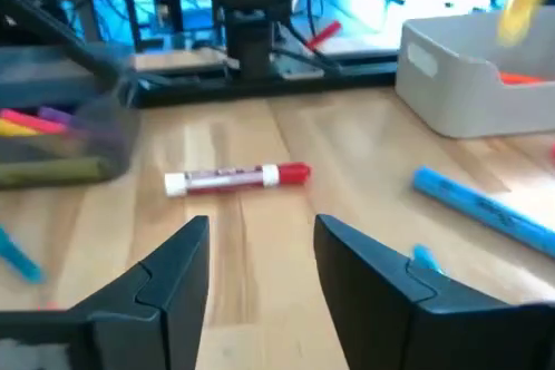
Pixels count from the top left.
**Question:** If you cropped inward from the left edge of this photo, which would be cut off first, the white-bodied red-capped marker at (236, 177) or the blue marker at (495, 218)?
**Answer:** the white-bodied red-capped marker

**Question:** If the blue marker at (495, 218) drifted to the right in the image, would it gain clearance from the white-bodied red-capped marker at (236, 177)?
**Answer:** yes

